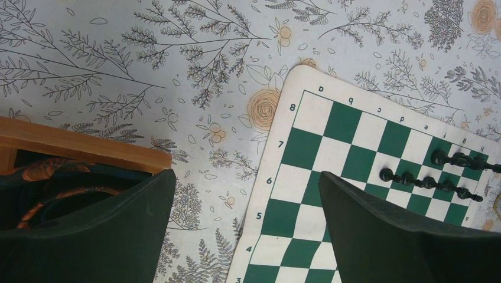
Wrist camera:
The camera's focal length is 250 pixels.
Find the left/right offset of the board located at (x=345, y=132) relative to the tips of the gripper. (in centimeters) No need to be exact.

10 cm to the right

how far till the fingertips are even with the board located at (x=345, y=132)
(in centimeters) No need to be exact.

10 cm

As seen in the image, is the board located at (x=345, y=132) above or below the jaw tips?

above

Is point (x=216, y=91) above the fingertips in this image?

yes

